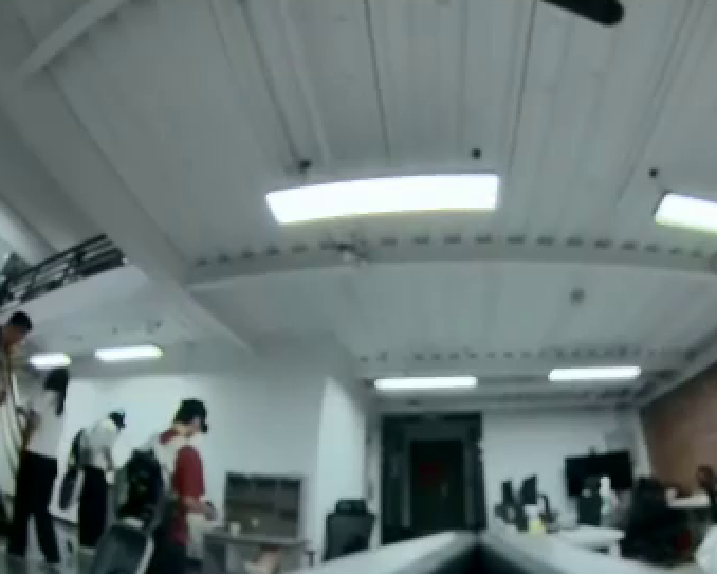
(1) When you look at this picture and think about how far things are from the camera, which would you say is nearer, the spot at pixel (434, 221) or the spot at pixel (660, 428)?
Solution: Pretty sure it's the spot at pixel (434, 221).
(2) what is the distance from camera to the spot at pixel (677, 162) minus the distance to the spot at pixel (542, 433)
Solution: -261 centimetres, approximately.
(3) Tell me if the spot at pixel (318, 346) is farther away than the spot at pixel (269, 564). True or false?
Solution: True
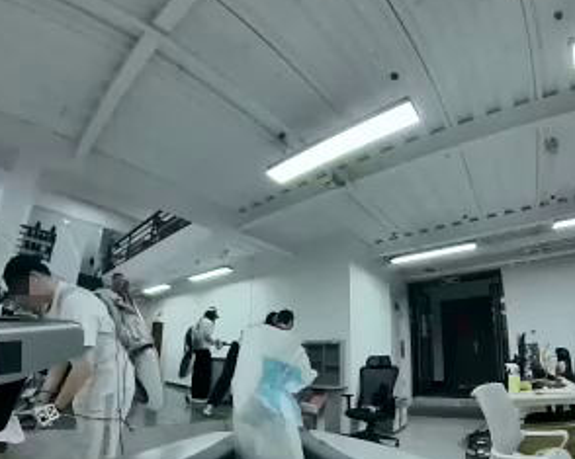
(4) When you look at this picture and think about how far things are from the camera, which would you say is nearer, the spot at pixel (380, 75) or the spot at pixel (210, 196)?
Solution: Pretty sure it's the spot at pixel (380, 75).
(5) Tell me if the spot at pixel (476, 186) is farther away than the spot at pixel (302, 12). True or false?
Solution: True
